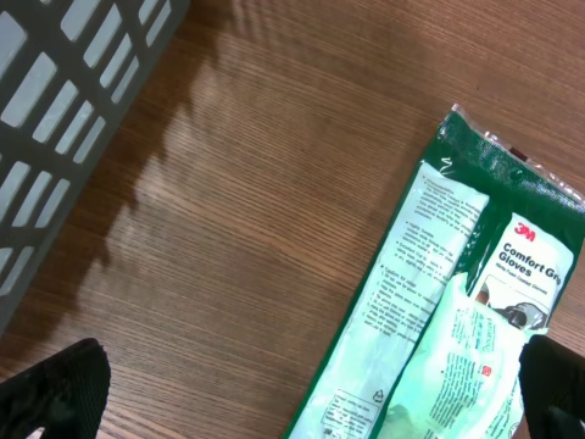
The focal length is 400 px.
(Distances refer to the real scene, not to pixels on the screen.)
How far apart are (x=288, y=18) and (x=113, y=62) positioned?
0.455ft

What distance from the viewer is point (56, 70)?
0.491 feet

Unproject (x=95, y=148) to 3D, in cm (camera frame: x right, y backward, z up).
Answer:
(-10.9, -22.5, 4.0)

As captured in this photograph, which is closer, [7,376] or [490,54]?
[7,376]

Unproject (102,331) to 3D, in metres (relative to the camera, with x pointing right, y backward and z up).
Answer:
(-0.116, -0.248, -0.068)

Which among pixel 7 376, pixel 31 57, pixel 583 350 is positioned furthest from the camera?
pixel 583 350

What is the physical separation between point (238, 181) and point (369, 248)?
0.324 feet

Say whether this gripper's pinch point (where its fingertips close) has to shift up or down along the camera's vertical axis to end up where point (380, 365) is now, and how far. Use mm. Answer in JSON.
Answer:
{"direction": "down", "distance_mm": 57}

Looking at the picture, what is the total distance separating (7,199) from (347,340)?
0.187 m

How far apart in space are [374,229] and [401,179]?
4.1 centimetres

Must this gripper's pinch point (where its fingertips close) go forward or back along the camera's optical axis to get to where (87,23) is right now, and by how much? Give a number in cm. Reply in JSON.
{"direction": "forward", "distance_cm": 5.8}

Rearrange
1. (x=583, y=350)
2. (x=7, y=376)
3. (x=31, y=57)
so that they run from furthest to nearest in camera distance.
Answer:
(x=583, y=350), (x=7, y=376), (x=31, y=57)

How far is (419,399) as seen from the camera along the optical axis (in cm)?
24.1

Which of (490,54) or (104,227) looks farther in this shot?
(490,54)

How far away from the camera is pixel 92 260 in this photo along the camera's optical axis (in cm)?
25.1

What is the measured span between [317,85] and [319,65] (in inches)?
0.61

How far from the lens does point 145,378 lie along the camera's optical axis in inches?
9.70

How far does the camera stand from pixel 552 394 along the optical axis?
77mm

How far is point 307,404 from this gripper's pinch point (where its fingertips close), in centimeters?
16.2

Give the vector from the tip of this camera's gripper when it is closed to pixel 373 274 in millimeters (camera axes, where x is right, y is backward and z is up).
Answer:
(47, -154, -1)

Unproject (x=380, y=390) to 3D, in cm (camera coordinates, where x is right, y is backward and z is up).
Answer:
(5.5, -24.2, -10.7)

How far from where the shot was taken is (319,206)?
0.266m

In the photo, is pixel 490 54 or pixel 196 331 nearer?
pixel 196 331

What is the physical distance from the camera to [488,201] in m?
0.263

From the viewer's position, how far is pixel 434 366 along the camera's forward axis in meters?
0.244

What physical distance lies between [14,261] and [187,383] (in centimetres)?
11.9

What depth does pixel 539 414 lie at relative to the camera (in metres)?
0.082
